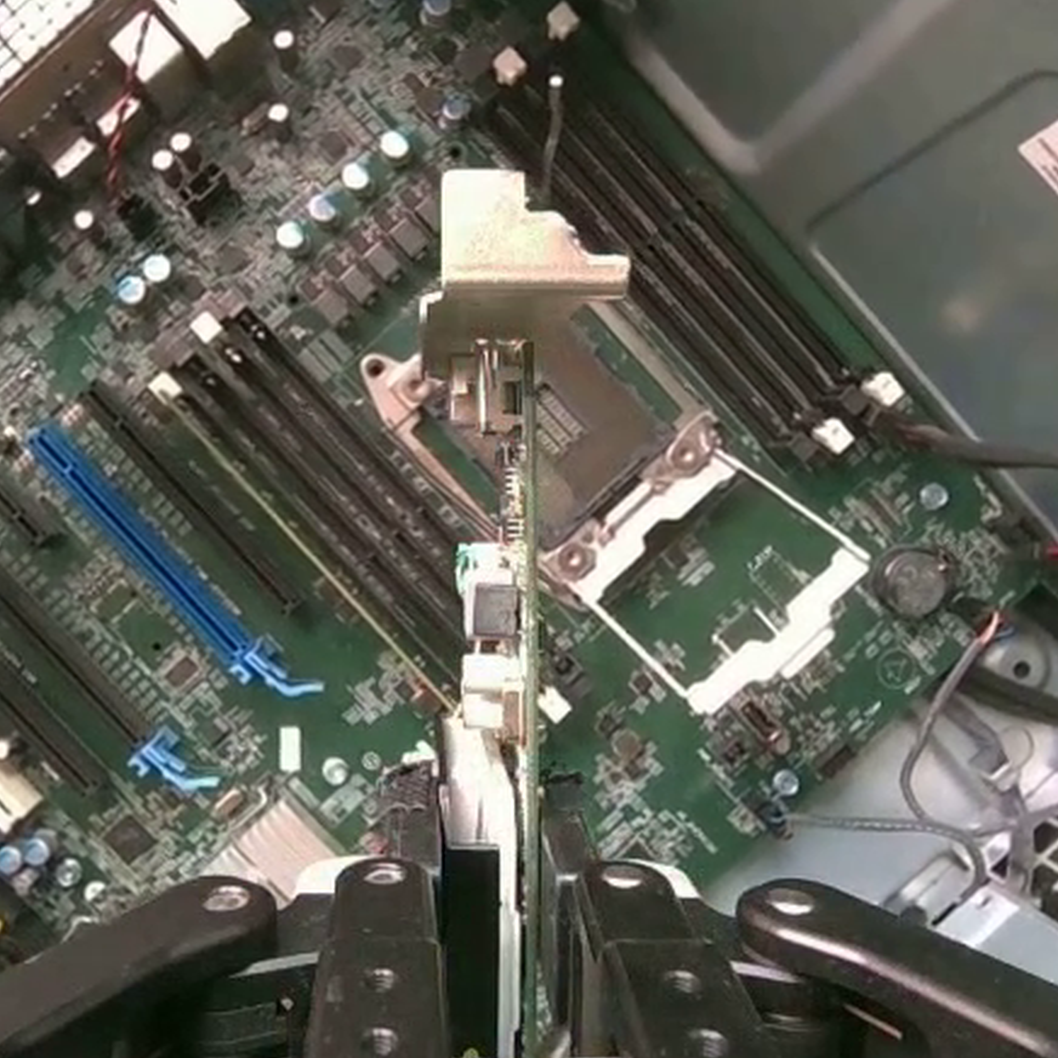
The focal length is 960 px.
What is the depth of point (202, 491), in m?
0.285
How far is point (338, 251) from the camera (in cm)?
28.8
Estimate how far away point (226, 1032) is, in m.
0.099
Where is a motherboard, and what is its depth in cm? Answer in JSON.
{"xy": [117, 600], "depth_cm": 29.1}
